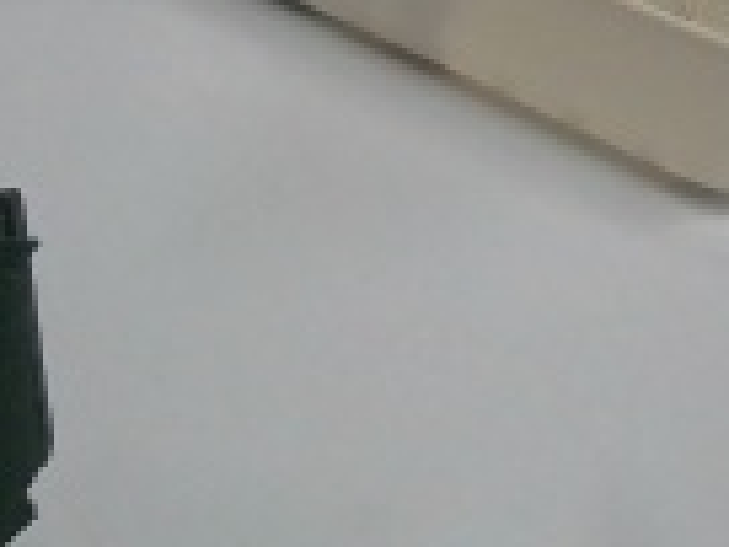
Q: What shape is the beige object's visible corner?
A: Slightly rounded
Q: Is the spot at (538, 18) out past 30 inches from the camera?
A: Nope.
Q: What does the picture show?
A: A blurry close-up of a plain light grey surface with part of a beige object at the top right and a dark gripper-like part at the left edge.
